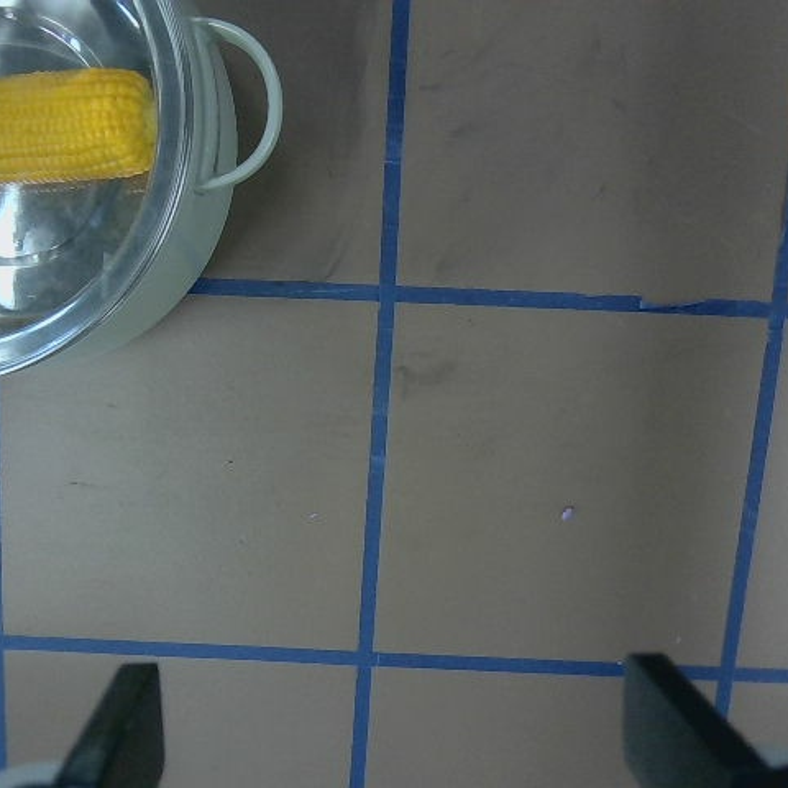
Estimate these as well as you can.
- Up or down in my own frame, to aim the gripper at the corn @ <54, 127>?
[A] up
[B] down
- [A]
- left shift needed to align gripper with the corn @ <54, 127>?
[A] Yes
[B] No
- [A]
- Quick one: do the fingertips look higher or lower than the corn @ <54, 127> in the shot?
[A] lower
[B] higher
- [A]
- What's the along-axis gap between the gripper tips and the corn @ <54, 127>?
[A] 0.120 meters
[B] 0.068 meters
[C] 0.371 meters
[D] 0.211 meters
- [D]
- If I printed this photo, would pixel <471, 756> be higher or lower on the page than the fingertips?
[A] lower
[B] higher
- [A]
